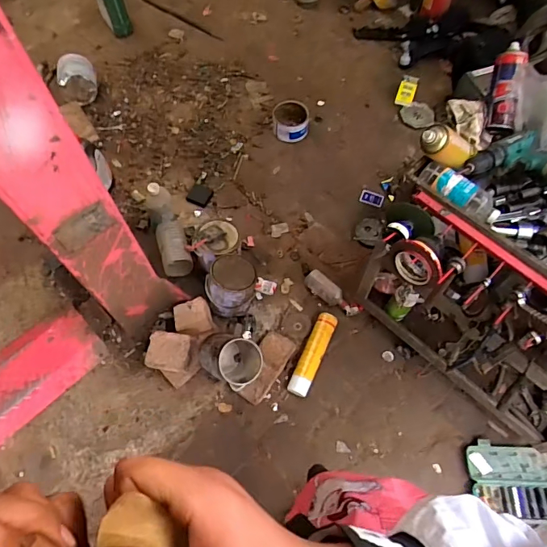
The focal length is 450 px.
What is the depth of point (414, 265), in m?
0.890
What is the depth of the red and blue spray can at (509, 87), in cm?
94.8
